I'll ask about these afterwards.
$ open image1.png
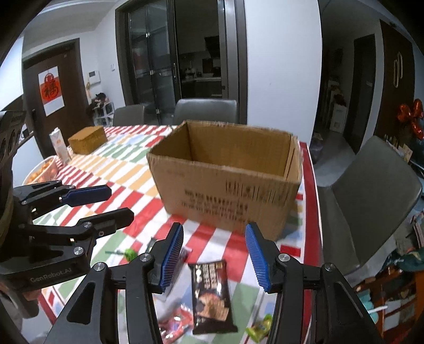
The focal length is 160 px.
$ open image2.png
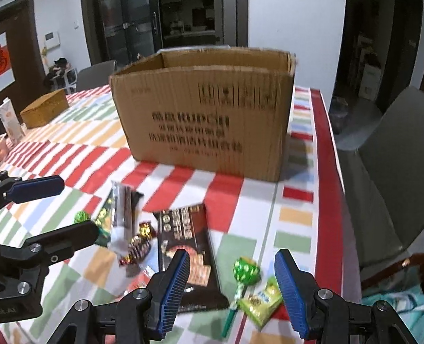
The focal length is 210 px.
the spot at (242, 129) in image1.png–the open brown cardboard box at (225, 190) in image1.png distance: 14.8 cm.
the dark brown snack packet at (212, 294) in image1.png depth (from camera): 19.7 cm.
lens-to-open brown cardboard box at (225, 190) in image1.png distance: 22.3 cm.
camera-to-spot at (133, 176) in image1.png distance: 45.4 cm.
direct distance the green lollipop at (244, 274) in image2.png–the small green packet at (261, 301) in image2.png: 2.8 cm.
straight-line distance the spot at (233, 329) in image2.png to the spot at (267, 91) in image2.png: 22.3 cm.
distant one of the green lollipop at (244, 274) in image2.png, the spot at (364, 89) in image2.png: The spot at (364, 89) in image2.png.
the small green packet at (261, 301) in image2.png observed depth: 14.9 cm.
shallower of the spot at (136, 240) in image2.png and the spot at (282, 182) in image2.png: The spot at (136, 240) in image2.png.
